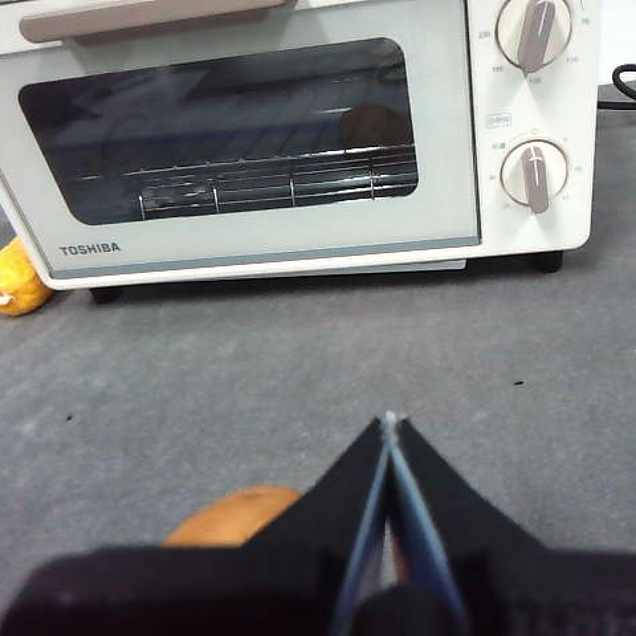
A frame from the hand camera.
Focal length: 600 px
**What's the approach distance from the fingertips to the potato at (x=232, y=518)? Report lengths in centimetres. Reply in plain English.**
Along where the gripper points, the separation between its tips and the potato at (x=232, y=518) is 1.0 centimetres.

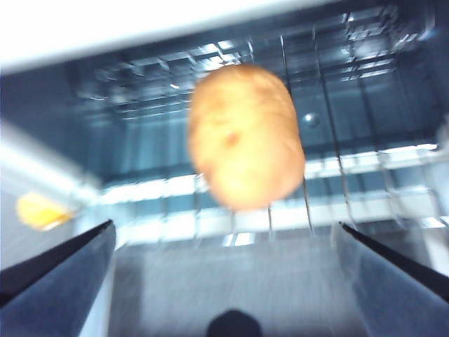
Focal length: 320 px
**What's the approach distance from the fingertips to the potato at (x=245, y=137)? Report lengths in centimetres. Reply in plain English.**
Along where the gripper points, the separation between its tips and the potato at (x=245, y=137) is 4.1 centimetres.

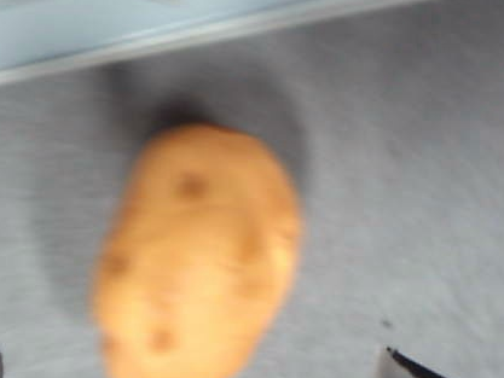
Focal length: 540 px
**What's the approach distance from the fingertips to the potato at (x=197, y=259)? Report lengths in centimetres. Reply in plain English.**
Along where the gripper points, the separation between its tips and the potato at (x=197, y=259) is 4.7 centimetres.

